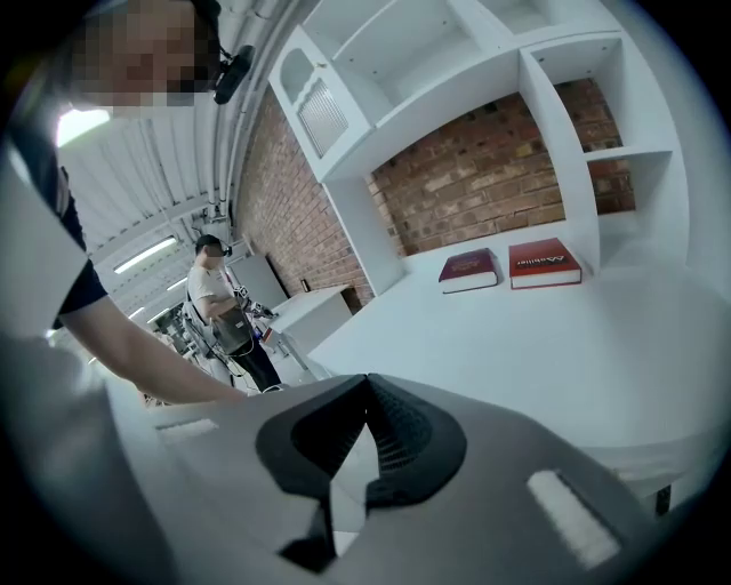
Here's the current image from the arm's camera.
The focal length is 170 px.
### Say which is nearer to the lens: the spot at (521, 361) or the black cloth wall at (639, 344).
No black cloth wall visible

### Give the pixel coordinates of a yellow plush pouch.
Not in the image

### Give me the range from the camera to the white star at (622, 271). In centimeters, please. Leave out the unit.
Not in view

### What's the camera depth reading for the spot at (306, 345)? In centimeters, please. Leave out the unit.
103.8

### Can you see the brick wall? Return a boolean.
True

